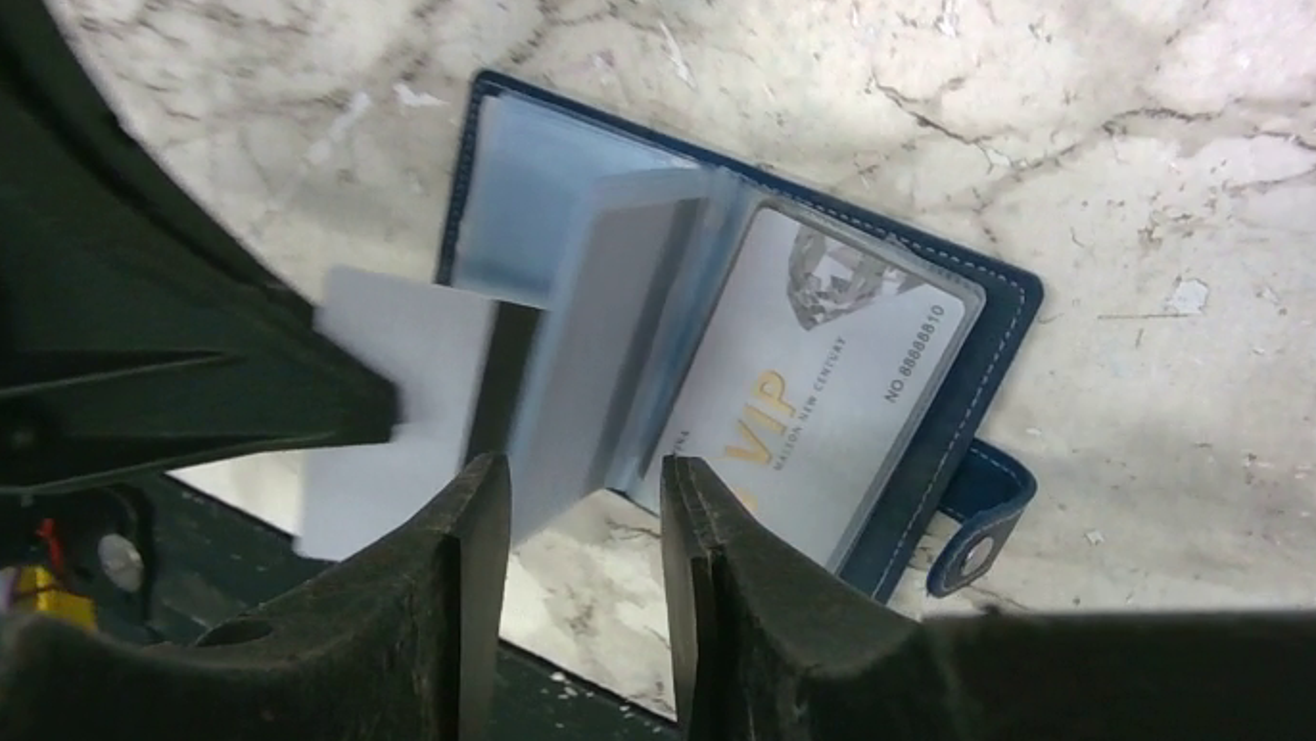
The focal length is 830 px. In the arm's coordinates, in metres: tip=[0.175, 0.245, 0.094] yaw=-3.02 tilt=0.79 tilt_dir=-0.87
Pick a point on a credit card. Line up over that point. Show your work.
Credit card: at (843, 317)
Where the gripper would land: (733, 381)
Gap right in the picture ≈ 0.026 m
Gap up in the picture ≈ 0.018 m
Picture right, in the arm's axes = (cos(yaw), sin(yaw)) = (cos(-3.02), sin(-3.02)) = (-0.993, -0.121)
Picture up, in the arm's axes = (-sin(yaw), cos(yaw)) = (0.121, -0.993)
Move = gap right * picture right + gap up * picture up = 0.026 * (-0.993, -0.121) + 0.018 * (0.121, -0.993) = (-0.024, -0.021) m
Target = tip + move = (0.175, 0.245) + (-0.024, -0.021) = (0.151, 0.224) m
Length of the move = sqrt((-0.024)^2 + (-0.021)^2) = 0.032 m
Lined up before moving (within 0.02 m)? 0.032 >= 0.02, so no
